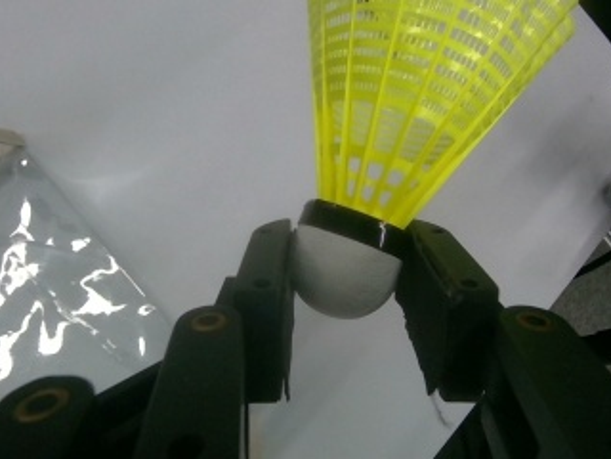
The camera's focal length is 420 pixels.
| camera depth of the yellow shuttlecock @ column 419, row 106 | 8.2 centimetres |
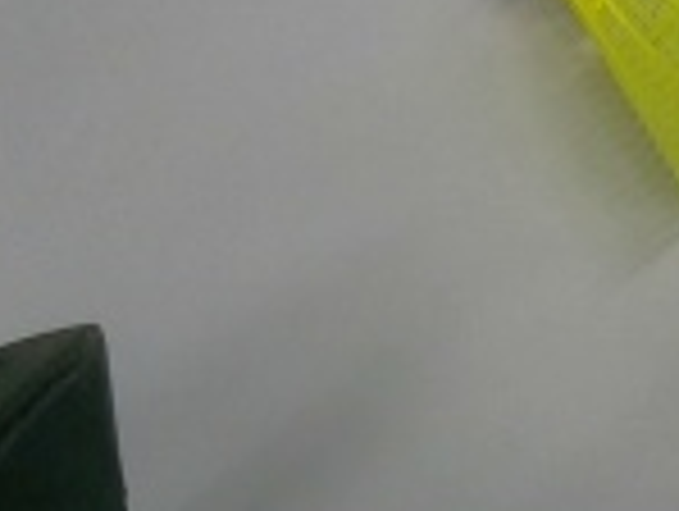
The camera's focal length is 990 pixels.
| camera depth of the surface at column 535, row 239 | 17.9 centimetres |
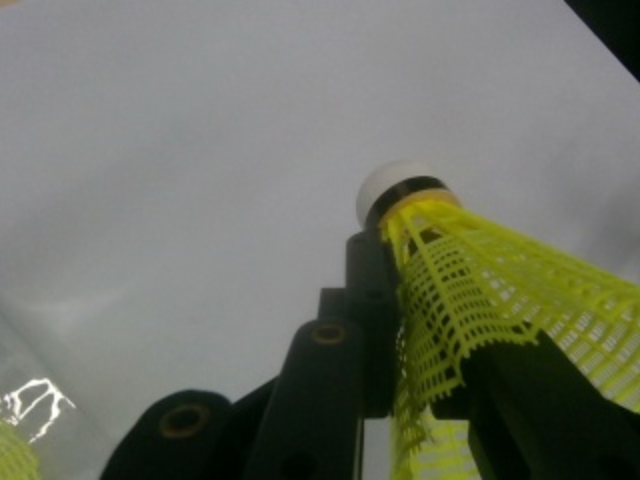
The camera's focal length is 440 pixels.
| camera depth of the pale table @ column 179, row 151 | 29.3 centimetres |
